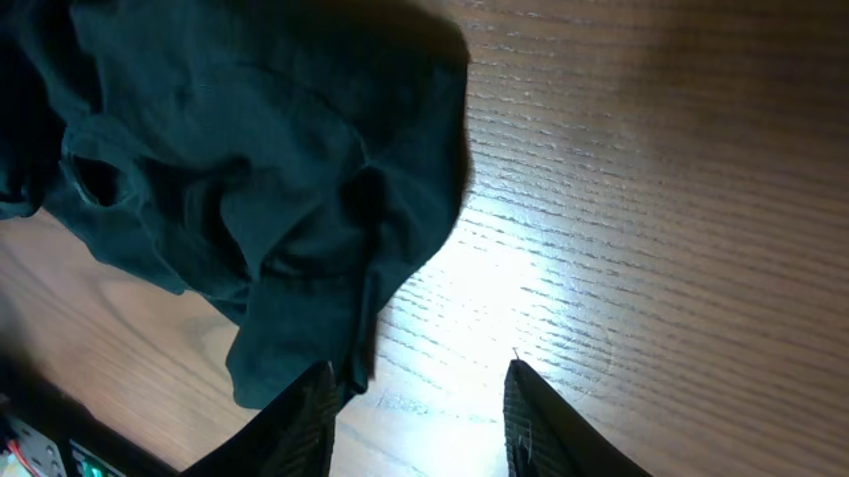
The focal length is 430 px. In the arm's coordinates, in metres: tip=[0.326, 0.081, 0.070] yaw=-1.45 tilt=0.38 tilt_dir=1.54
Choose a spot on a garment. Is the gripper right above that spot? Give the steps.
Garment: pixel (236, 147)
Where the gripper would land: (501, 253)
Gap right in the image ≈ -0.110 m
Gap up in the image ≈ 0.037 m
Image right, in the arm's axes = (cos(yaw), sin(yaw)) = (cos(-1.45), sin(-1.45)) = (0.121, -0.993)
Image up, in the arm's axes = (-sin(yaw), cos(yaw)) = (0.993, 0.121)
Move = gap right * image right + gap up * image up = -0.110 * (0.121, -0.993) + 0.037 * (0.993, 0.121) = (0.023, 0.114) m
Goal = tip + move = (0.326, 0.081) + (0.023, 0.114) = (0.349, 0.195) m
Distance to move = sqrt(0.023^2 + 0.114^2) = 0.116 m
Lined up (within 0.02 m)? 0.116 >= 0.02, so no
